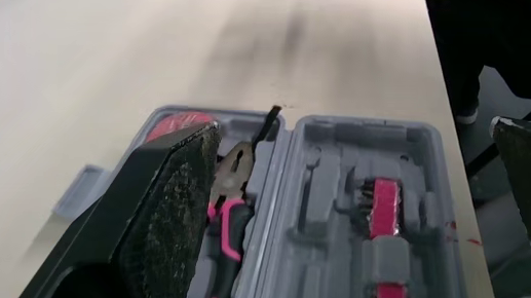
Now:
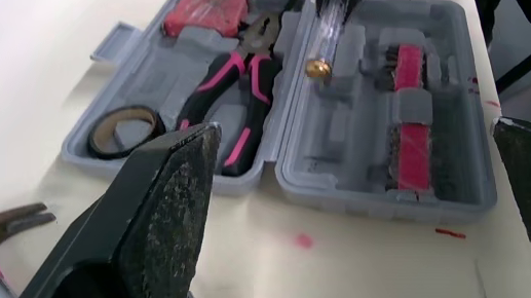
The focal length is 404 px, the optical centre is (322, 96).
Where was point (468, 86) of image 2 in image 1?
[446, 233]
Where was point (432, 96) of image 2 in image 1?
[410, 245]
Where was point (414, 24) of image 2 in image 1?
[390, 152]
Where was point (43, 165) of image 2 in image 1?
out of view
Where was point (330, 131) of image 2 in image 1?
[303, 293]
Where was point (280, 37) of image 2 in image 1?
[253, 174]
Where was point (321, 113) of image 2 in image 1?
[295, 265]
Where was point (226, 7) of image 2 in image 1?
hidden
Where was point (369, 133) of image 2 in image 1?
[344, 291]
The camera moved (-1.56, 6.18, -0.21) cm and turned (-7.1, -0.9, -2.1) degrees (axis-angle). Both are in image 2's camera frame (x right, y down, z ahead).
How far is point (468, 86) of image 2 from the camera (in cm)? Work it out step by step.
Same point in image 1: (446, 233)
Lens distortion: small
With the camera's turn undone = (446, 233) rotated by (7.1, 0.9, 2.1) degrees = (445, 184)
Parallax in y = 184 - 86 = 98 px
Pixels from centre = 184 - 96 = 88 px
Depth = (focal length × move down - pixels from centre × move ahead) / parallax = (404 × 6.18 - 88 × (-0.21)) / 98 = (2496.72 - (-18.48)) / 98 = 2515.2 / 98 = 25.7 cm
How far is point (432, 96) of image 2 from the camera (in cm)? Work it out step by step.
Same point in image 1: (410, 245)
Lens distortion: small
With the camera's turn undone = (410, 245) rotated by (7.1, 0.9, 2.1) degrees = (409, 194)
Parallax in y = 194 - 96 = 98 px
Pixels from centre = 194 - 96 = 98 px
Depth = (focal length × move down - pixels from centre × move ahead) / parallax = (404 × 6.18 - 98 × (-0.21)) / 98 = (2496.72 - (-20.58)) / 98 = 2517.3 / 98 = 25.7 cm
